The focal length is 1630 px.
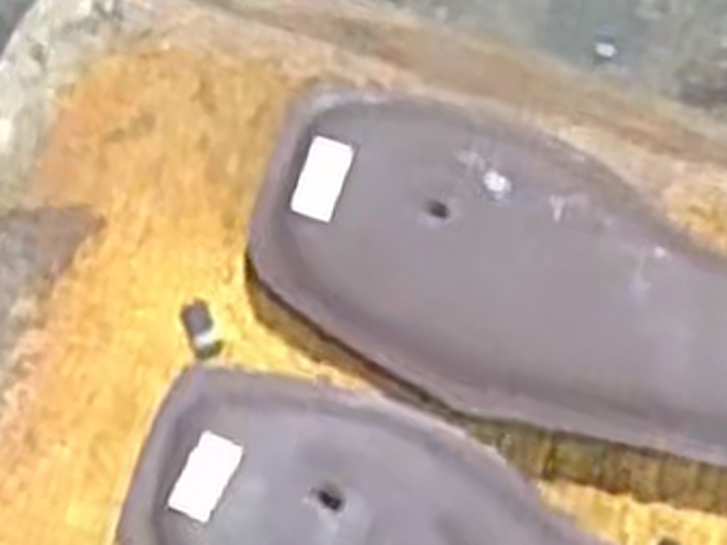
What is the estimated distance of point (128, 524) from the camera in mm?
486

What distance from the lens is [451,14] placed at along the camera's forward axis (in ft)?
2.230

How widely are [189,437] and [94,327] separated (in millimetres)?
55

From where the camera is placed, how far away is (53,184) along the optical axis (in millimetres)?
529

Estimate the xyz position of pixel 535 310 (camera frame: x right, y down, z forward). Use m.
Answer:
(0.054, 0.012, 0.512)

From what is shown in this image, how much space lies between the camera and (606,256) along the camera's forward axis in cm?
50.7

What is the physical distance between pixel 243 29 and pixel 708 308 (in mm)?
180

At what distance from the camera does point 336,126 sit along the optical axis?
515 millimetres

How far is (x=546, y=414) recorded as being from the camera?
1.689ft

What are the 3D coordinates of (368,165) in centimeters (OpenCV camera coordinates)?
(0.2, -3.3, 51.3)

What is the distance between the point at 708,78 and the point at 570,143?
170mm

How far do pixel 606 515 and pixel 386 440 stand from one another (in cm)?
7.9

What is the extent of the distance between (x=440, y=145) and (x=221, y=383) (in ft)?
0.330

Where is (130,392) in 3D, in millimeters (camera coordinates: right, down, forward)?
(-75, 39, 519)

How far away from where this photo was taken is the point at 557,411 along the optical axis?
514 millimetres

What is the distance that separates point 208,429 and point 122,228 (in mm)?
78

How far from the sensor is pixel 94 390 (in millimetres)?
517

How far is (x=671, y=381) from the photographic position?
0.505 metres
